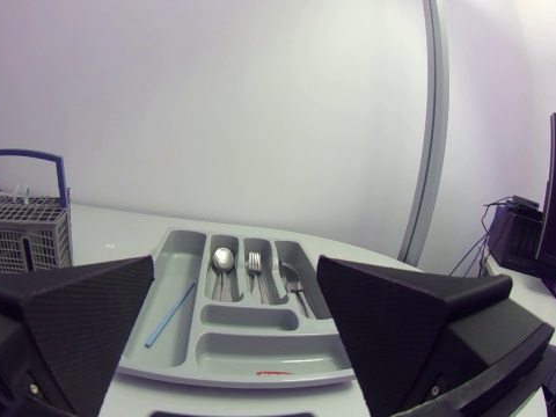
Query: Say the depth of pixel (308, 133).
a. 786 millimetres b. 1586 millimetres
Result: a.
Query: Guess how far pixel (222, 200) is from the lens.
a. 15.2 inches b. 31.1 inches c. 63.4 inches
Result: b.
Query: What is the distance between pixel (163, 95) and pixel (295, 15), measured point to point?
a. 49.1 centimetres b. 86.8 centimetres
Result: a.
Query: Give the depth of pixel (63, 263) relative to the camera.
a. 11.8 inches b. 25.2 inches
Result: a.
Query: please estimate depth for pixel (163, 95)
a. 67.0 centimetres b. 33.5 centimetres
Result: a.
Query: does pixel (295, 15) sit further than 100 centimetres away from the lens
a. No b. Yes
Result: a.
